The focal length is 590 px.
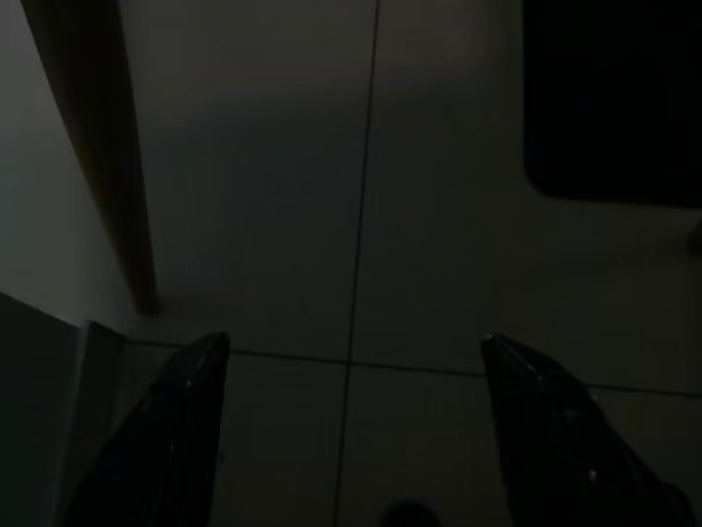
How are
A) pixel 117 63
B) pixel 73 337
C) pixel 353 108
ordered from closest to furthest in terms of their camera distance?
pixel 117 63 → pixel 73 337 → pixel 353 108

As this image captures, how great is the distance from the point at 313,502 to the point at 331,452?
59 mm

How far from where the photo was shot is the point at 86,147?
1.241 ft

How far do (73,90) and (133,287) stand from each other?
301 millimetres

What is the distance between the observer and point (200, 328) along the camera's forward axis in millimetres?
685

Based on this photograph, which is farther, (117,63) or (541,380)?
(117,63)

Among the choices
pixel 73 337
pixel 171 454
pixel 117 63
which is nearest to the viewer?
pixel 171 454

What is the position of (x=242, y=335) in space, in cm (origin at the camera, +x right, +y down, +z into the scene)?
(-12.9, 8.6, 68.7)

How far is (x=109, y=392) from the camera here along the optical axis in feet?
2.106

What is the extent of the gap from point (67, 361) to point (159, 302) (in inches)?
5.93

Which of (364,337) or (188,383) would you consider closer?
(188,383)

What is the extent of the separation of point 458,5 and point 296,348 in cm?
53.9

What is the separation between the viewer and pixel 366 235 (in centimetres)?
73.3

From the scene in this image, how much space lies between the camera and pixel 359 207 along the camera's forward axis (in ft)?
2.441

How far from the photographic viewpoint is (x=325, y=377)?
67.9cm

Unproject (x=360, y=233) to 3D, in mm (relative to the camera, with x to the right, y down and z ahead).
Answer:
(11, -37, 733)

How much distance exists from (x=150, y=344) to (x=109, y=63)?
41.8cm

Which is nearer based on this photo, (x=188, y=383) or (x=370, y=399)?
(x=188, y=383)

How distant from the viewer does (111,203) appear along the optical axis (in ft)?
1.440

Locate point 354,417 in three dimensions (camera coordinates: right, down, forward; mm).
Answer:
(4, 177, 669)

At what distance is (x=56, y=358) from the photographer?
537mm

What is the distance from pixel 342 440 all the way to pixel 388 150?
0.372m

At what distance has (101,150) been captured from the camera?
0.382m
